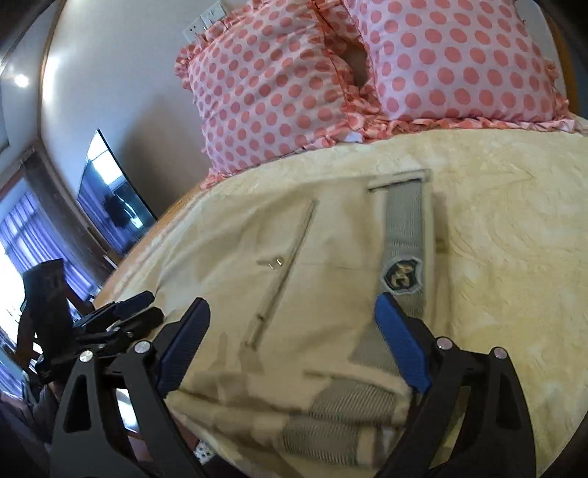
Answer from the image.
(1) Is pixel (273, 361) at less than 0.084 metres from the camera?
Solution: Nope.
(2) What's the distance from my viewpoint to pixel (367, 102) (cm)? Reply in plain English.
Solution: Pixel (367, 102) has a depth from the camera of 38.2 centimetres.
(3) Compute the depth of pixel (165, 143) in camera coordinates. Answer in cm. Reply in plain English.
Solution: From where the picture was taken, pixel (165, 143) is about 77.3 centimetres away.
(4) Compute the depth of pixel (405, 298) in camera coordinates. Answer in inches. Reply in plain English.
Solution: In camera coordinates, pixel (405, 298) has a depth of 4.2 inches.
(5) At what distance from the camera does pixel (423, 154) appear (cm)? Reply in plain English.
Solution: Relative to the camera, pixel (423, 154) sits at a depth of 23.2 centimetres.
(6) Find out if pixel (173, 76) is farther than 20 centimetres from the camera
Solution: Yep.
